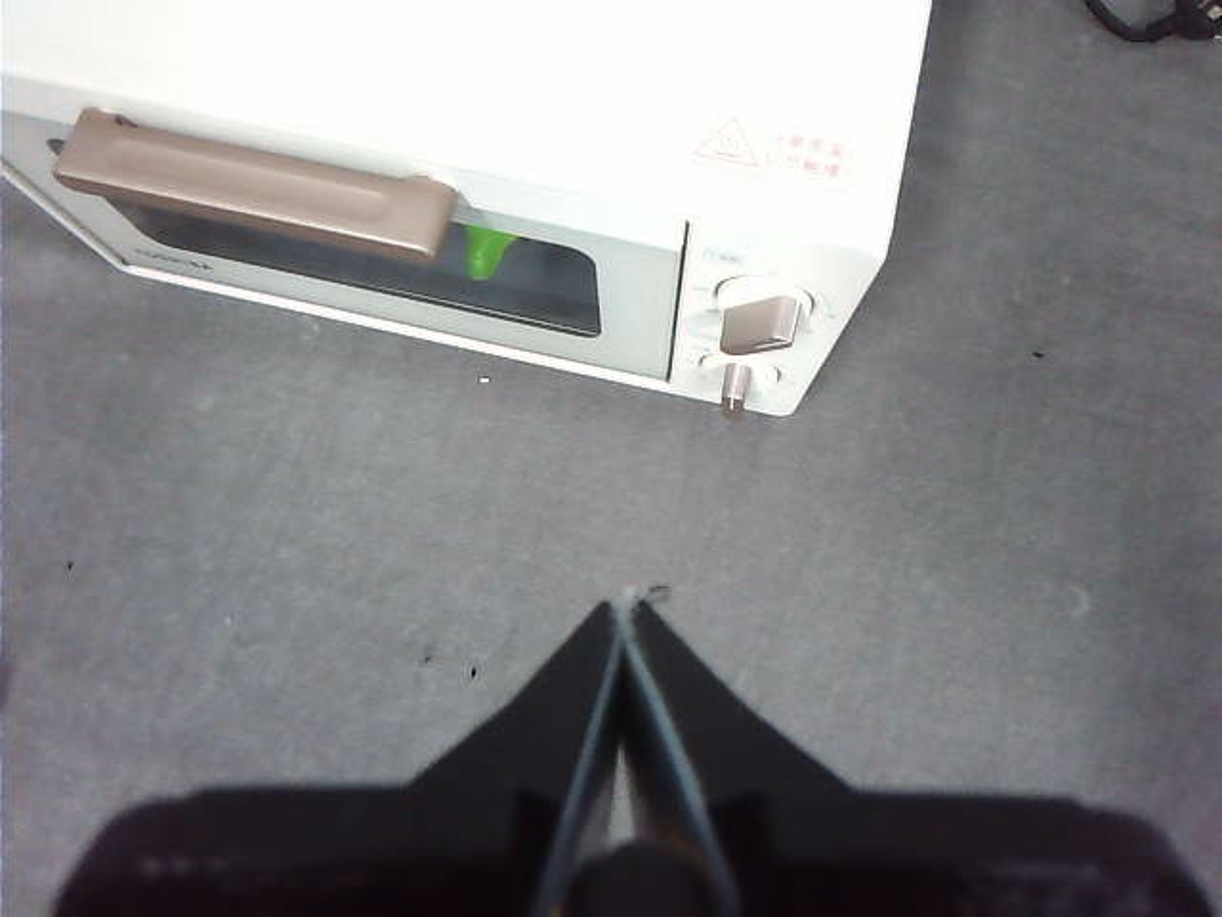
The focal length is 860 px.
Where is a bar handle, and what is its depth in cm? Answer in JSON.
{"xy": [258, 186], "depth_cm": 28.6}
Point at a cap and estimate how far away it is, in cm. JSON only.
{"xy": [489, 253], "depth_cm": 35.6}
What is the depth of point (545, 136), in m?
0.274
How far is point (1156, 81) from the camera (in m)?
0.515
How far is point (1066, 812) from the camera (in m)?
0.057
